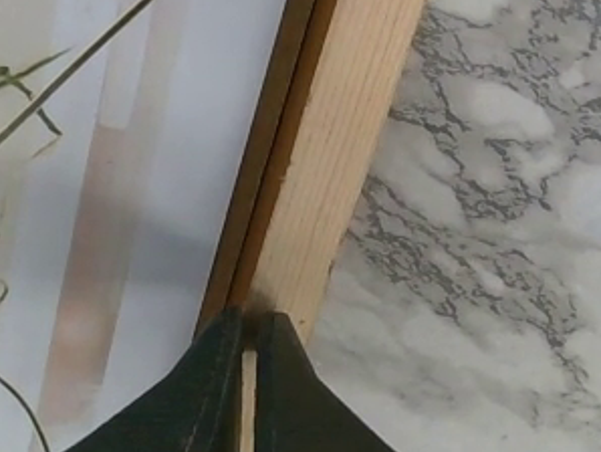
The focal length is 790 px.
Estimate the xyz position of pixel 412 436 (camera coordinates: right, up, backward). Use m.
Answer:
(0.028, -0.052, -0.195)

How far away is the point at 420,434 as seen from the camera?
7.70 inches

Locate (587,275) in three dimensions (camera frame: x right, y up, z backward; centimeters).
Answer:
(6.7, -1.1, -18.4)

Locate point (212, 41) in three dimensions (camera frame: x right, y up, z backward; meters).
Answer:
(-0.016, 0.034, -0.145)

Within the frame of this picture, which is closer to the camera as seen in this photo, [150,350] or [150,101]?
[150,101]

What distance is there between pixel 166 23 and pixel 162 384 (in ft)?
0.23

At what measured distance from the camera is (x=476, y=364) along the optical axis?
189mm

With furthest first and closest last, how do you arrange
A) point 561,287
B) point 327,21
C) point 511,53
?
point 561,287
point 511,53
point 327,21

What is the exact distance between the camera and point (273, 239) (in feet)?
0.48

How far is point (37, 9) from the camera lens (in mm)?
136

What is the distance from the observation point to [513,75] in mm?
160

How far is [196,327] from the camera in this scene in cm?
16.9

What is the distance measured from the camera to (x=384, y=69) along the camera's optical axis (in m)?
0.14

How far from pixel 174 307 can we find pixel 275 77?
0.05m

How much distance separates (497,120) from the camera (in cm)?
16.4

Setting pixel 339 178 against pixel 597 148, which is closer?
pixel 339 178

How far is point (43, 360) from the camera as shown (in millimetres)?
166

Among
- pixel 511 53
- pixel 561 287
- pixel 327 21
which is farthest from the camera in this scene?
pixel 561 287

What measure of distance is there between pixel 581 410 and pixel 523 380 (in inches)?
0.82

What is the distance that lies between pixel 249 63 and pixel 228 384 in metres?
0.07

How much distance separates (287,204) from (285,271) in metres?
0.01
